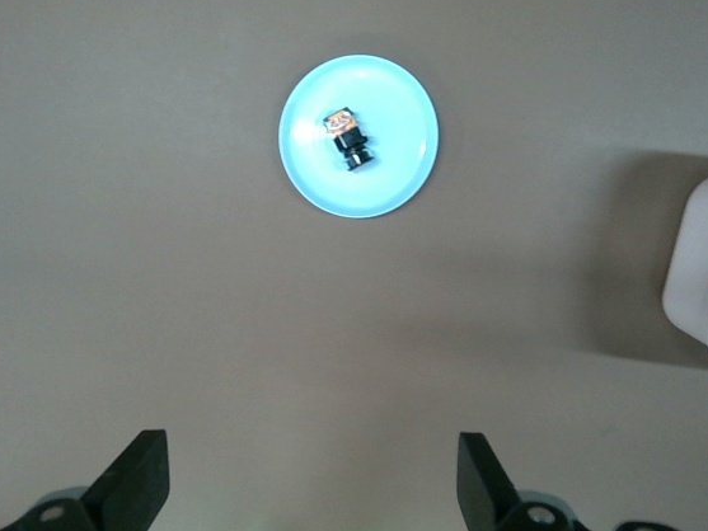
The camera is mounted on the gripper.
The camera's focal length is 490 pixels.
Prompt: What's the distance to the surface at (310, 480) from the camera position?
(a) 13.8 inches
(b) 26.8 inches
Response: b

Prompt: what is distance between the surface at (484, 358) and the blue plate near (384, 179)
(a) 10.4 inches
(b) 4.9 inches
Response: a

Prompt: From this vantage point, how far off is the blue plate near (384, 179)?
(a) 23.6 inches
(b) 39.7 inches
(c) 8.3 inches
(d) 14.0 inches
Response: a

Prompt: Camera distance of the surface at (477, 118)?
(a) 32.8 inches
(b) 11.6 inches
(c) 16.4 inches
(d) 23.2 inches
Response: d

Prompt: Determine whether the surface at (156, 497) or the surface at (502, 15) is closer to the camera.
(a) the surface at (156, 497)
(b) the surface at (502, 15)
Response: a

Prompt: What's the depth to the surface at (29, 9)?
(a) 41.4 inches
(b) 22.8 inches
(c) 12.6 inches
Response: b

Prompt: Report the depth value at the surface at (41, 118).
(a) 14.2 inches
(b) 66.2 inches
(c) 23.7 inches
(d) 39.6 inches
Response: c

Prompt: How far does the surface at (310, 480) sit from the surface at (477, 118)?
(a) 14.1 inches
(b) 9.6 inches
(c) 20.7 inches
Response: c

